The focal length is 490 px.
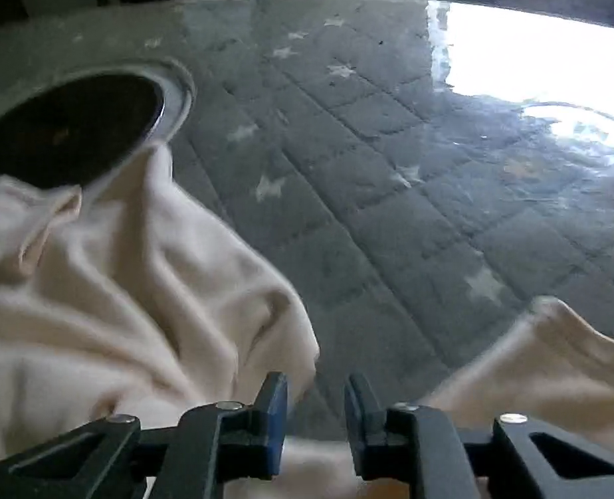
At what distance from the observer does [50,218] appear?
0.275 metres

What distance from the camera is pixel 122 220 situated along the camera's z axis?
27.4 cm

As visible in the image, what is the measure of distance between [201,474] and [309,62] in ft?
1.389

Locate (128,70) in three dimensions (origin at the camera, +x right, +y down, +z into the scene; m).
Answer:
(-0.194, -0.196, 0.487)

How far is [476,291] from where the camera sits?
24.6cm

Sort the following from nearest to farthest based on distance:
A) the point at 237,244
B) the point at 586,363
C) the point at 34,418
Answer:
the point at 34,418 → the point at 586,363 → the point at 237,244

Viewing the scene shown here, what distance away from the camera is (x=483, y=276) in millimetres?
252

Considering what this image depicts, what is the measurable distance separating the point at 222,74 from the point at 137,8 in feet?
1.098

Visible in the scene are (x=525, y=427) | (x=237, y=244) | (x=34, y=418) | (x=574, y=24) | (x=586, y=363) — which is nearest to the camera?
(x=525, y=427)

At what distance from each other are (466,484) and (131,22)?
0.692 meters

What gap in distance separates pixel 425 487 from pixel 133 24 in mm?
674

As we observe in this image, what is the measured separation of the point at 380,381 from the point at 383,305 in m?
0.043

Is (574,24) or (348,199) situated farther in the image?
(574,24)

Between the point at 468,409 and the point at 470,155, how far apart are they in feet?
0.620

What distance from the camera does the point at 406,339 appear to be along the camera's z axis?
23.1cm

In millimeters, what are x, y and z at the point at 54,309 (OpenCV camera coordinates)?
(-136, 31, 240)

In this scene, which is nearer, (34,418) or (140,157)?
(34,418)

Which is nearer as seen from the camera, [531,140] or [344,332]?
[344,332]

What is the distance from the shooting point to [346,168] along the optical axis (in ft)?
1.058

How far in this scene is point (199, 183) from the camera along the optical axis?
330 mm

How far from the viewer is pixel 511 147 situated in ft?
1.060

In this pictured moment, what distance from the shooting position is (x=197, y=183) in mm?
330

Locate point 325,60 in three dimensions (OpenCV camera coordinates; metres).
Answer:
(0.017, -0.177, 0.438)
